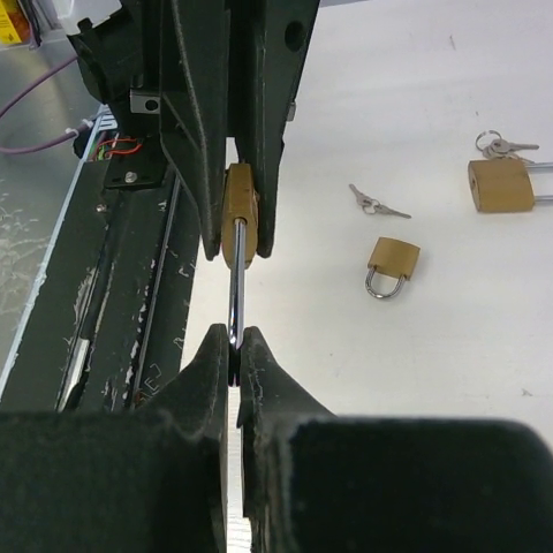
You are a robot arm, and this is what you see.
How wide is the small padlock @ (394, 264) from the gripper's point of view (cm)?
4 cm
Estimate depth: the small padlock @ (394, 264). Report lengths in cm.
39 cm
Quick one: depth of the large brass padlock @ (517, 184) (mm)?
399 mm
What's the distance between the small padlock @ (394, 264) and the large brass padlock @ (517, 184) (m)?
0.14 m
